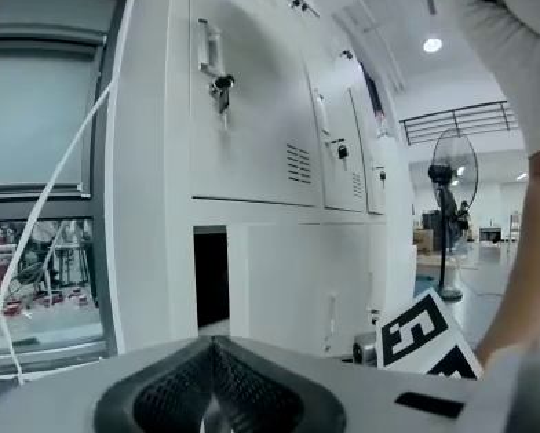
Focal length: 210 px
In terms of depth, which comes first from the camera: the spot at column 305, row 327 or the spot at column 51, row 331?
a) the spot at column 51, row 331
b) the spot at column 305, row 327
b

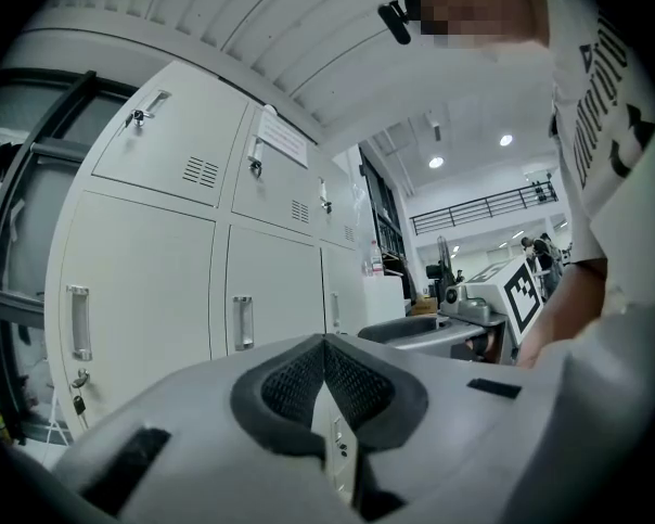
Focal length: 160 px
In terms of depth, which comes first from the camera: the spot at column 324, row 157 or the spot at column 264, row 125?
a) the spot at column 324, row 157
b) the spot at column 264, row 125
b

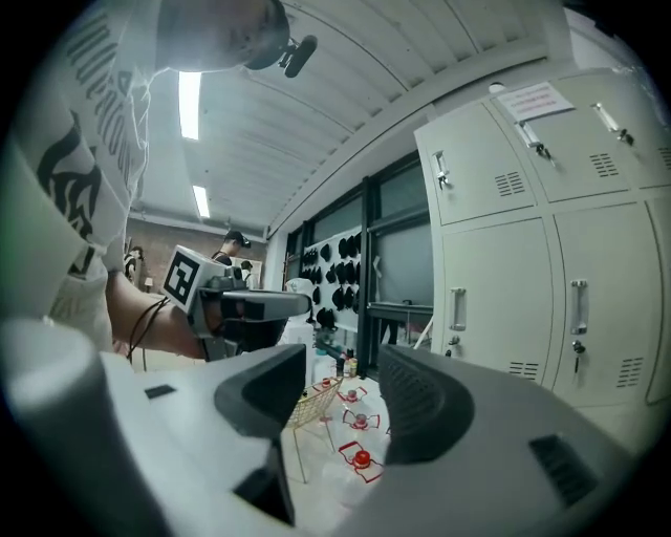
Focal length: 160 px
In terms of depth, which comes first from the camera: the spot at column 479, row 228 or the spot at column 344, row 184?
a) the spot at column 344, row 184
b) the spot at column 479, row 228
b

